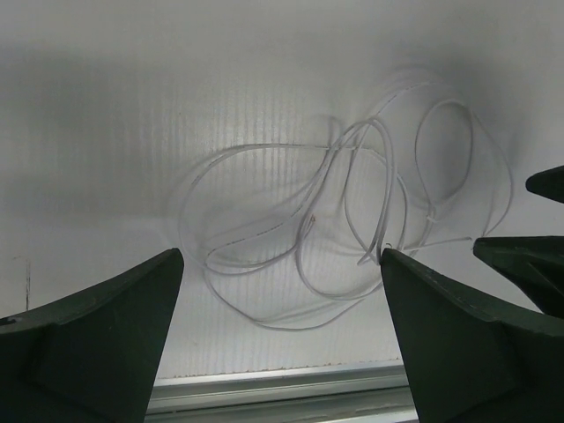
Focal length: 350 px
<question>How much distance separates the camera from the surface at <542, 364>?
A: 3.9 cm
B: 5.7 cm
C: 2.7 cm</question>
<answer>B</answer>
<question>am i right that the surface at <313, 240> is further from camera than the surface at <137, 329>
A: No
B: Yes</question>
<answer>B</answer>
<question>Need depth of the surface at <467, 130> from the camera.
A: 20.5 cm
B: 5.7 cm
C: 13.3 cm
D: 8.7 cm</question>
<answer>A</answer>
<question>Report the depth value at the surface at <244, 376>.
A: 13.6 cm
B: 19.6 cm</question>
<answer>B</answer>
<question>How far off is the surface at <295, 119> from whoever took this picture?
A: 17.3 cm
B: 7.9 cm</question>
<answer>A</answer>
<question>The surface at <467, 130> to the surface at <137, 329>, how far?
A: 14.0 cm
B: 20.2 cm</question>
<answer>B</answer>
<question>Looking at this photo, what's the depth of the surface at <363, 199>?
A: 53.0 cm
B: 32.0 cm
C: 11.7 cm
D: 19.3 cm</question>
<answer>D</answer>
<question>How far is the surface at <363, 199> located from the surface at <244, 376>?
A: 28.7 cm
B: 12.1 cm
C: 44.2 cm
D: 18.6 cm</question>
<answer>B</answer>
